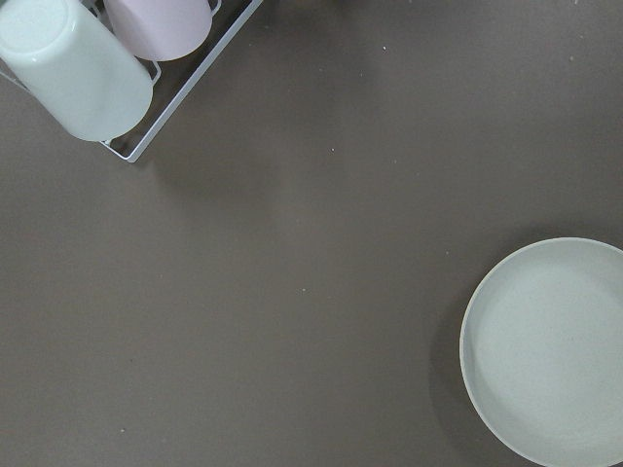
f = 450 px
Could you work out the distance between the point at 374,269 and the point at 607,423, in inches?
Approx. 10.0 inches.
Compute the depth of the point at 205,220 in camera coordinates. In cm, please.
Approx. 42.2 centimetres.
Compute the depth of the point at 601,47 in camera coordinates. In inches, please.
Approx. 17.4 inches.
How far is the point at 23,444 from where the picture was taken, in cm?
Approx. 40.3 centimetres.
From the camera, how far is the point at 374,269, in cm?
Approx. 42.0 centimetres.
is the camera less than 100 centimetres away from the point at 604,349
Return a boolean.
True
